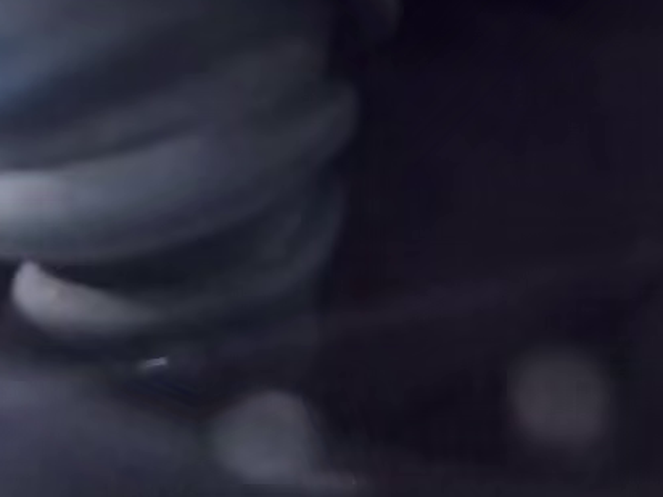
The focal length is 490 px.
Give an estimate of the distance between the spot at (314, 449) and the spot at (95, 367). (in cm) Approx. 3.6 centimeters
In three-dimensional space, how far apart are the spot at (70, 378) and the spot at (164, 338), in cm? Approx. 1.4 centimeters
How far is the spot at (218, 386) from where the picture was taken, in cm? Approx. 7.5 centimeters
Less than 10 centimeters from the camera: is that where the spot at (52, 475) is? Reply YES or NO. YES
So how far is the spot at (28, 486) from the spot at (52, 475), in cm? Approx. 0.3 centimeters
